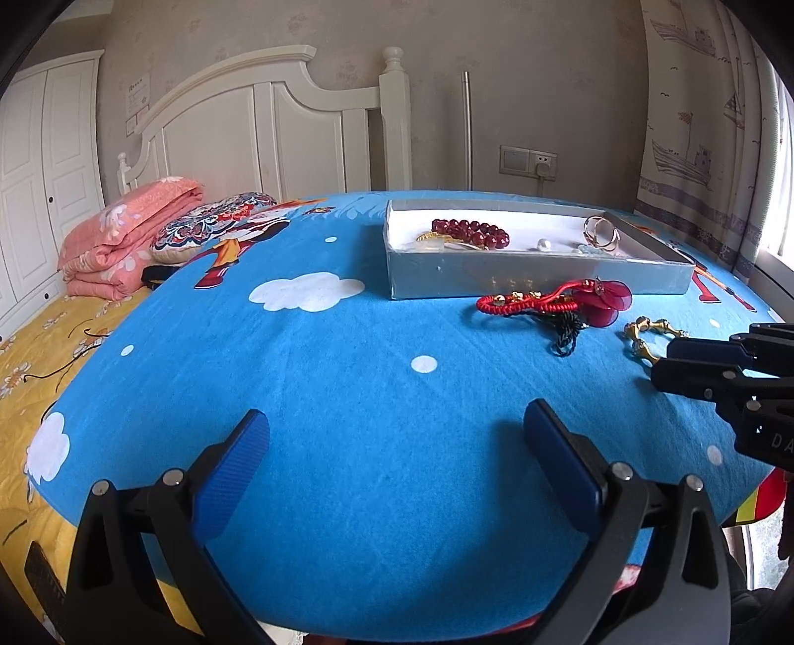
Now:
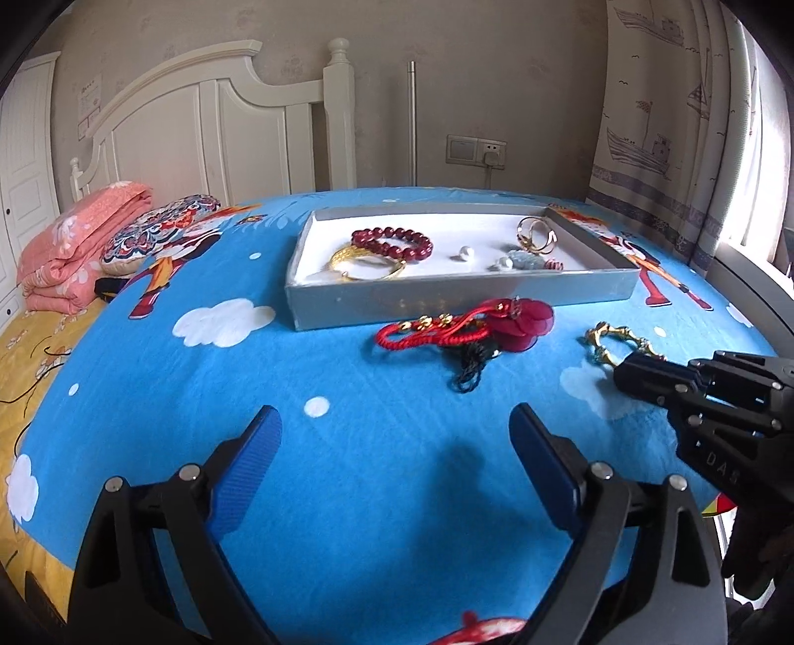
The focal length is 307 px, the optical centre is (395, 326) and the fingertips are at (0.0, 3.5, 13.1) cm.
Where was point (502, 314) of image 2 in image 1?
[588, 289]
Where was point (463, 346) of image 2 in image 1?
[558, 315]
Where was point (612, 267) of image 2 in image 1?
[672, 261]
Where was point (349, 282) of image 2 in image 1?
[449, 251]
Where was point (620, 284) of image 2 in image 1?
[678, 277]
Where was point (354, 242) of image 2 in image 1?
[435, 229]
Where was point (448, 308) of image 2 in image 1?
[536, 287]
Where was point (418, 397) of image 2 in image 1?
[522, 358]
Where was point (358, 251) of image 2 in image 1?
[440, 236]
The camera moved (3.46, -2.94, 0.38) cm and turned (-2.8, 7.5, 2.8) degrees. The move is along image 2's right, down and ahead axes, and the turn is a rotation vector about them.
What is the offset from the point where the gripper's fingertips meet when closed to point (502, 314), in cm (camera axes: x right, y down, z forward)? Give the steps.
Same point in image 1: (588, 289)
Lens distortion: too large to triangulate
Depth: about 17.4 cm
Right of the camera: about 6.3 cm
Down from the camera: about -0.7 cm
From the fingertips = (right, down, depth) - fingertips = (6.3, -0.7, 17.4) - (0.0, 3.5, 13.1) = (6.3, -4.2, 4.3) cm
Is that point where the fingertips would close? no
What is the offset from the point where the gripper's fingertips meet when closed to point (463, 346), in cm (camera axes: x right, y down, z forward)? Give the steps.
Same point in image 1: (558, 315)
Lens distortion: large, but it has little effect on this depth
Corrected for the turn = (558, 315) rotated by (2.8, -7.5, -2.8) degrees = (509, 294)
Shift in y = 294 - 346 = -52 px
Pixels from centre = 294 - 326 = -32 px
Depth = (focal length * move down - pixels from centre * move ahead) / shift = (307 * (-2.94) - (-32) * 0.38) / (-52) = (-902.58 - (-12.16)) / (-52) = -890.42 / (-52) = 17.1 cm
Right of the camera = (x - centre x) * depth / focal length = (463 - 395) * 17.1 / 307 = 3.8 cm
Down from the camera = (y - centre y) * depth / focal length = (346 - 326) * 17.1 / 307 = 1.1 cm
From the fingertips = (right, down, depth) - fingertips = (3.8, 1.1, 17.1) - (0.0, 3.5, 13.1) = (3.8, -2.4, 4.0) cm
Is that point where the fingertips would close? no
